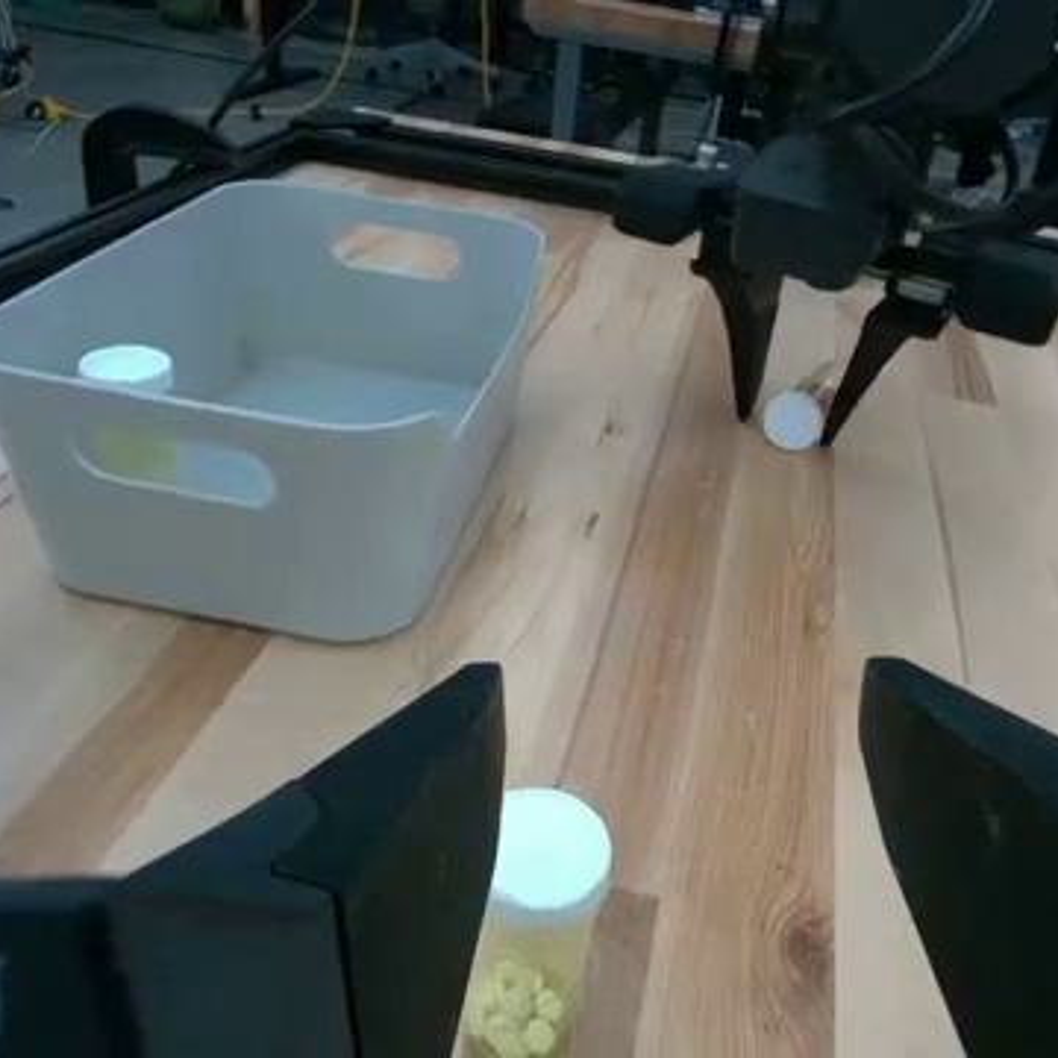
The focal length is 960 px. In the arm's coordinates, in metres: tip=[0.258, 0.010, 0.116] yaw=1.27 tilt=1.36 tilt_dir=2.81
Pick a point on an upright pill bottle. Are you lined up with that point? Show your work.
Upright pill bottle: pixel (530, 912)
Where the gripper would land if it went straight down: below the image
Error right in the image ≈ -0.014 m
Error up in the image ≈ 0.029 m
Image right, in the arm's axes = (cos(yaw), sin(yaw)) = (cos(1.27), sin(1.27)) = (0.296, 0.955)
Image up, in the arm's axes = (-sin(yaw), cos(yaw)) = (-0.955, 0.296)
Move = error right × image right + error up × image up = -0.014 × (0.296, 0.955) + 0.029 × (-0.955, 0.296) = (-0.032, -0.005) m
Target = tip + move = (0.258, 0.010) + (-0.032, -0.005) = (0.226, 0.005) m
Length of the move = √((-0.032)² + (-0.005)²) = 0.032 m
Lined up (within 0.02 m)? 0.032 ≥ 0.02, so no
